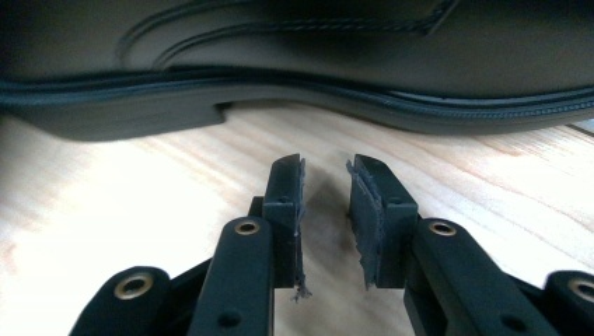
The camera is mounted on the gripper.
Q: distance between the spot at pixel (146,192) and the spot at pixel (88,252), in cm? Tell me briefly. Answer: About 2.8 centimetres.
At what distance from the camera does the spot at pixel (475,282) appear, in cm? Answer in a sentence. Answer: The spot at pixel (475,282) sits about 5.2 centimetres away.
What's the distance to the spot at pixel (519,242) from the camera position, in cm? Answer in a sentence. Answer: It's roughly 10.6 centimetres from the lens.
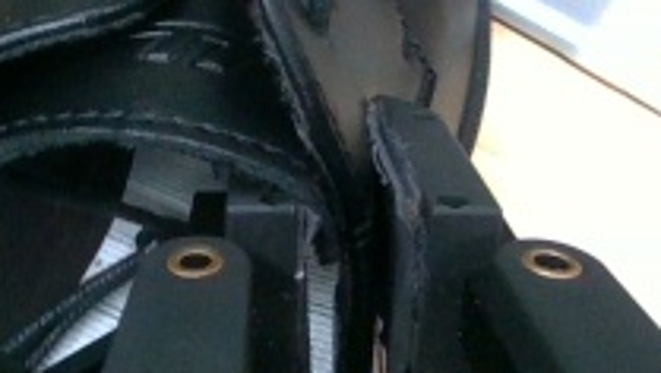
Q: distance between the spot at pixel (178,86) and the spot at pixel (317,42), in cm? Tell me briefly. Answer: About 2.0 centimetres.
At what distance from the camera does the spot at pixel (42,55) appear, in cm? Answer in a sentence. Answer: The spot at pixel (42,55) sits about 8.8 centimetres away.
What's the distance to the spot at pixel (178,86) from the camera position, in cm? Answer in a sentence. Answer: It's roughly 8.5 centimetres from the lens.
